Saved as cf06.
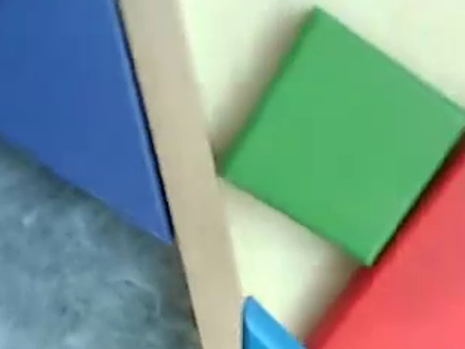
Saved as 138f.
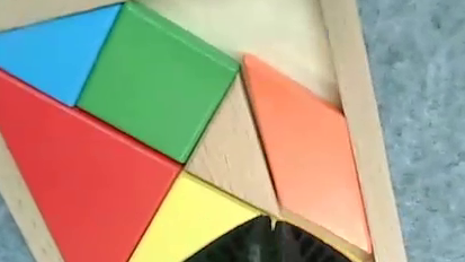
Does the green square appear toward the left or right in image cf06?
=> right
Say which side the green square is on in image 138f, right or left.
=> left
